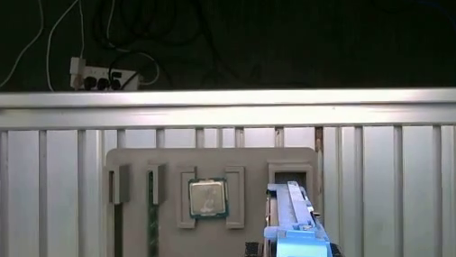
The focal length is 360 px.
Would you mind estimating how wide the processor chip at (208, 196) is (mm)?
35 millimetres.
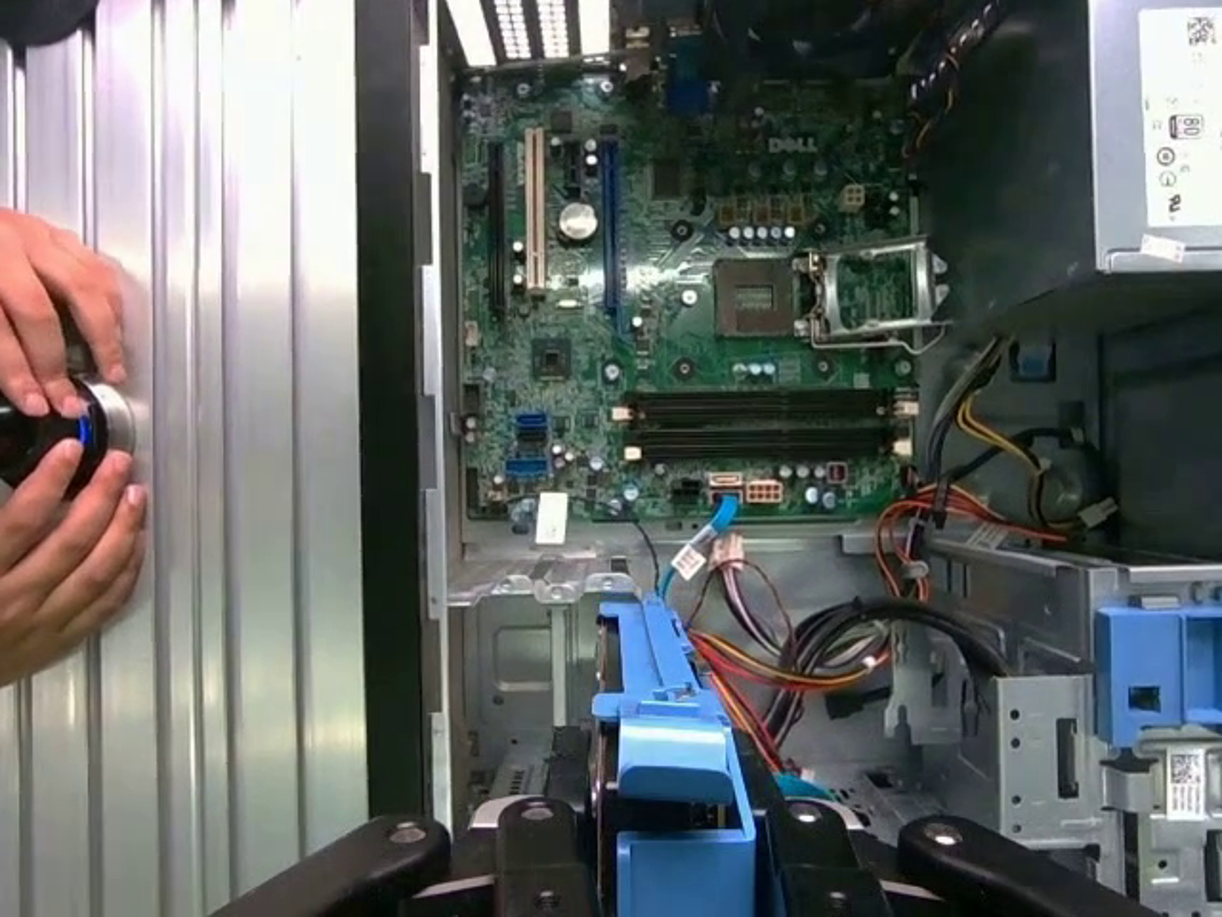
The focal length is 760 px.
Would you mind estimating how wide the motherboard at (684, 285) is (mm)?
243 millimetres.
